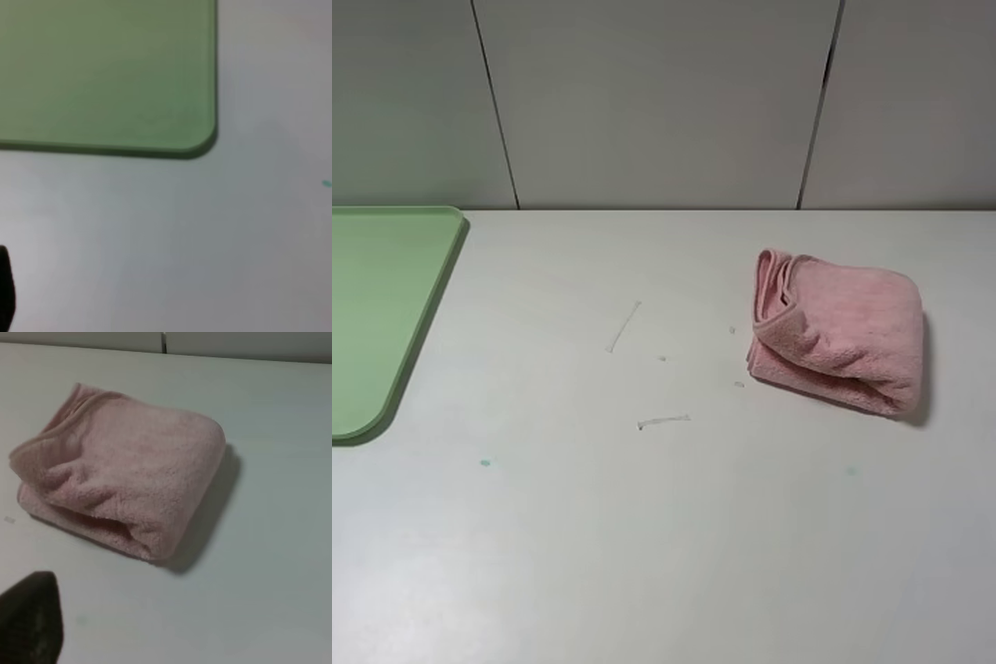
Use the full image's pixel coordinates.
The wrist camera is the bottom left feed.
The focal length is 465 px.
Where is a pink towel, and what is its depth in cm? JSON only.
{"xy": [121, 480], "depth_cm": 42.4}
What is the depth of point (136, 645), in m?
0.372
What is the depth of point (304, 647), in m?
0.379
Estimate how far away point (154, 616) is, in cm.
38.8
